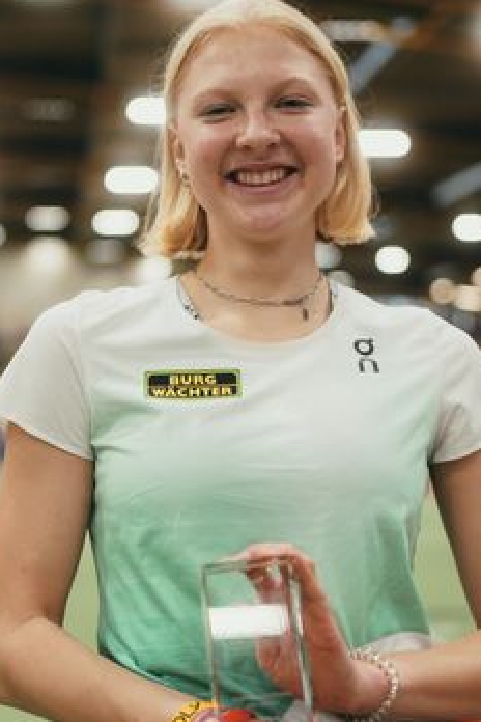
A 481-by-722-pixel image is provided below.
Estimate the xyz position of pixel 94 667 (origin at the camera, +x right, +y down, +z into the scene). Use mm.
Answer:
(-161, 336, 1381)

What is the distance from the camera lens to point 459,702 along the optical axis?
56.5 inches

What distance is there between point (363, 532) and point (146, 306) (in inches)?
15.3

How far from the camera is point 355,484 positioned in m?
1.46

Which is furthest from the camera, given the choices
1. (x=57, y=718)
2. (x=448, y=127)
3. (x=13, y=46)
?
(x=448, y=127)

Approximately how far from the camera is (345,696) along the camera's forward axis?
1.34 meters

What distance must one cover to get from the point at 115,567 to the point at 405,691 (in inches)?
14.5

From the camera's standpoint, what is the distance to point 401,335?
1.60 meters

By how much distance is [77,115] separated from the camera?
876 inches

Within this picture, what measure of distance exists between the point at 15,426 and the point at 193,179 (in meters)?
0.38

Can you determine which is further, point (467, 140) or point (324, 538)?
point (467, 140)

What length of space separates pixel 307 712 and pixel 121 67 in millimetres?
17775

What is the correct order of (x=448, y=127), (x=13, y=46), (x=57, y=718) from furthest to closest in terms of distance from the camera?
(x=448, y=127) > (x=13, y=46) > (x=57, y=718)

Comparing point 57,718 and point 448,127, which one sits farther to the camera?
point 448,127

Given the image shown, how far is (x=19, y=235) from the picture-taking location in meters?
39.7

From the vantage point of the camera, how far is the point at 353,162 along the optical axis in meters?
1.77

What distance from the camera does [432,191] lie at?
32.7 m

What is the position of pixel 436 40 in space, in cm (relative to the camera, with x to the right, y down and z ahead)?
(255, -416, 1660)

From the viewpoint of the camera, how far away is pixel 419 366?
1559mm

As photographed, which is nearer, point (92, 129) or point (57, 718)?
point (57, 718)

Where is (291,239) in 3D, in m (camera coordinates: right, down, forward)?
(0.07, -0.16, 1.63)

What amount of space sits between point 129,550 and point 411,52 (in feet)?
55.2

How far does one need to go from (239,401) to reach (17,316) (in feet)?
129
